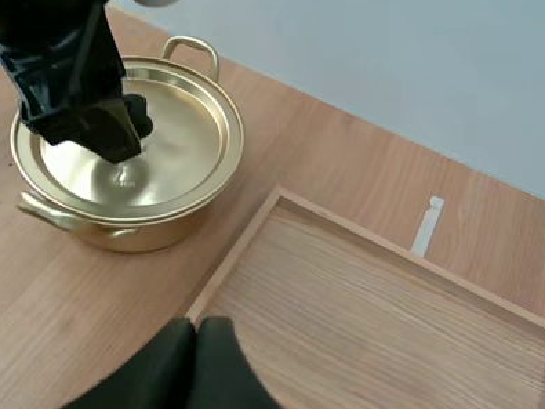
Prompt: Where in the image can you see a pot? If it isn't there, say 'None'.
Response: [113, 225]

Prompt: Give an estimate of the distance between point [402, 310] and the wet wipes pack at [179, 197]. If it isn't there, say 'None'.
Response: None

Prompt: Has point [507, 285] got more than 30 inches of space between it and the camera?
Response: No

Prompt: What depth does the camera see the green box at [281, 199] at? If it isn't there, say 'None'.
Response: None

